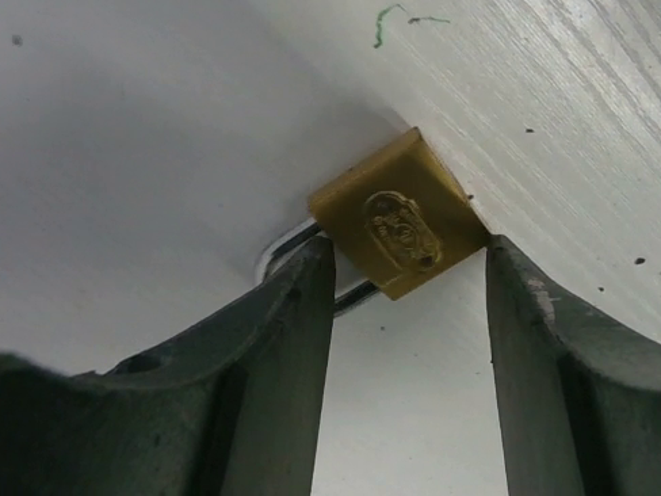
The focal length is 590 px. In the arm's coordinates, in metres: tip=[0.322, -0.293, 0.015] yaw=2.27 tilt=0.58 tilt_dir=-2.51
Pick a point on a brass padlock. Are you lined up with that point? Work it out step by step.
Brass padlock: at (393, 212)
Spot straight below the gripper: (409, 245)
Gap right in the picture ≈ -0.004 m
Gap up in the picture ≈ 0.010 m
Picture right, in the arm's axes = (cos(yaw), sin(yaw)) = (cos(2.27), sin(2.27)) = (-0.644, 0.765)
Picture up, in the arm's axes = (-sin(yaw), cos(yaw)) = (-0.765, -0.644)
Move = gap right × picture right + gap up × picture up = -0.004 × (-0.644, 0.765) + 0.010 × (-0.765, -0.644) = (-0.005, -0.010) m
New position = tip + move = (0.322, -0.293) + (-0.005, -0.010) = (0.317, -0.303) m
Distance to move = √((-0.005)² + (-0.010)²) = 0.011 m
Lined up (within 0.02 m)? 0.011 < 0.02, so yes
